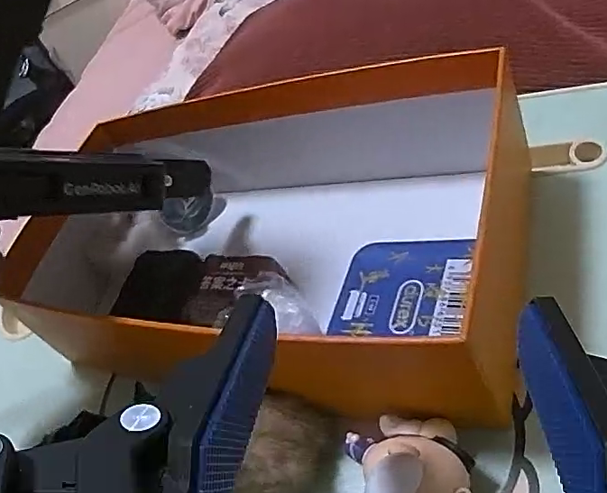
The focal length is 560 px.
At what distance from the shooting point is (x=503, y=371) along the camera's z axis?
0.561 feet

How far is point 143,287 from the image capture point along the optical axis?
279 mm

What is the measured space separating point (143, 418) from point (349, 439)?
13.5cm

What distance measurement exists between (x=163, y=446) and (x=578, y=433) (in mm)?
63

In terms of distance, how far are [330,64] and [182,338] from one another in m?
0.225

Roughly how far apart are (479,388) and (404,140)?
0.131 m

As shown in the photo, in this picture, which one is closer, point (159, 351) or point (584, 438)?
point (584, 438)

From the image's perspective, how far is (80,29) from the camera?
149.5cm

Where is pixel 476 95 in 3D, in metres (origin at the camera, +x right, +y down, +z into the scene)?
(0.073, -0.064, 0.221)

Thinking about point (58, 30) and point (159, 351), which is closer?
point (159, 351)

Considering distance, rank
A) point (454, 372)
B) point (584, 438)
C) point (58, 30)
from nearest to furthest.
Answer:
point (584, 438)
point (454, 372)
point (58, 30)

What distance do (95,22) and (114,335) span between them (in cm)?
150.6

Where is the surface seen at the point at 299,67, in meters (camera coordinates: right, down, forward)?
(-0.004, -0.122, 0.366)

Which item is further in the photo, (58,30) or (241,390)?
(58,30)

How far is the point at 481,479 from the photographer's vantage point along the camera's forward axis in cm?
17.5

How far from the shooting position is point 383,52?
32.6 centimetres

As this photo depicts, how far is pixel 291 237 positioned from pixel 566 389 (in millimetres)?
200

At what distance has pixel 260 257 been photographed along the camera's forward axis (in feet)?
0.868

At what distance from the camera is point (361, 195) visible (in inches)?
10.70

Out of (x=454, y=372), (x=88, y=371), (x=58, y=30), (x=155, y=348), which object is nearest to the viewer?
(x=454, y=372)

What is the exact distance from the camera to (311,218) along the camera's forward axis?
27.5 centimetres

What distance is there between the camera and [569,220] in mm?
218

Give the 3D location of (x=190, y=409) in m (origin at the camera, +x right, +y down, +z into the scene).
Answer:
(-0.018, 0.026, 0.085)
